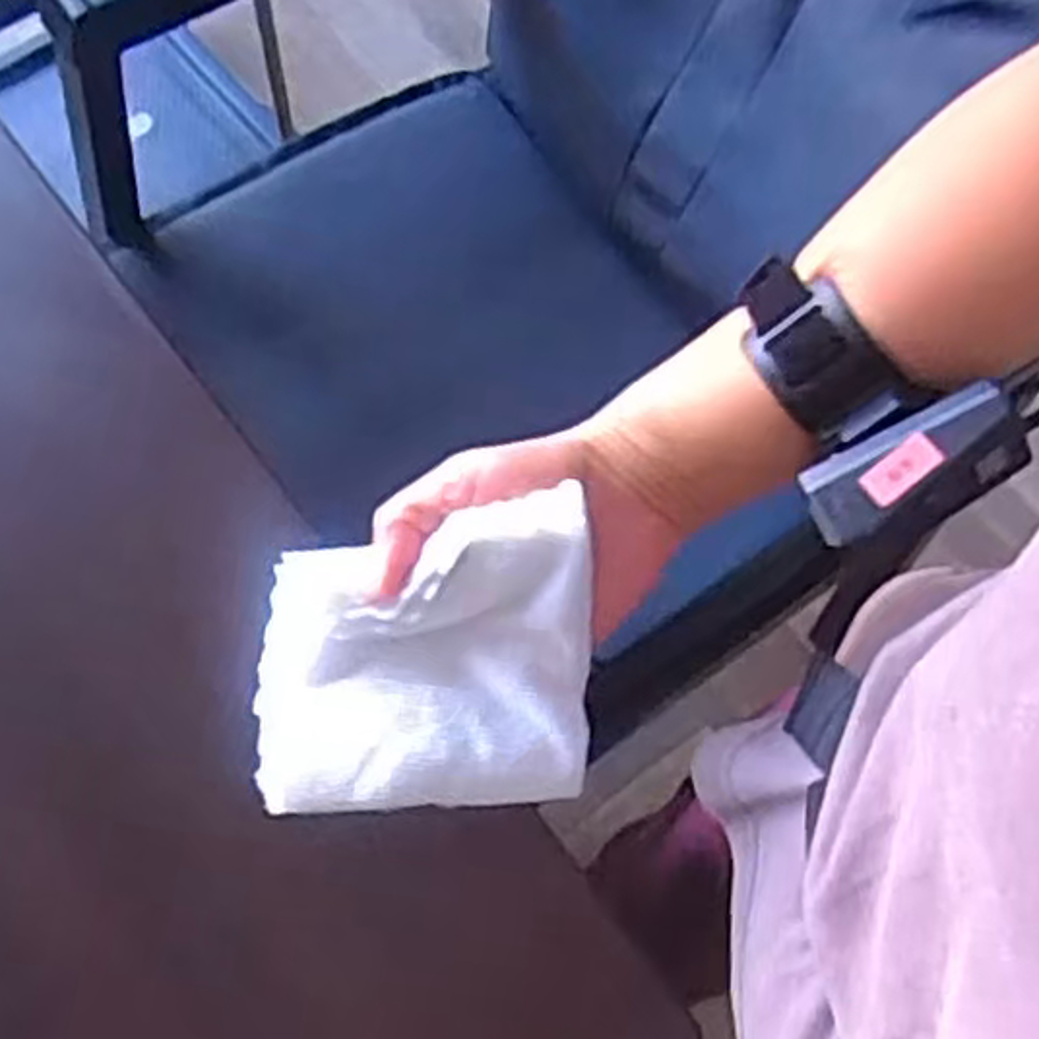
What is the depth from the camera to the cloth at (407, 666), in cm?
44.4
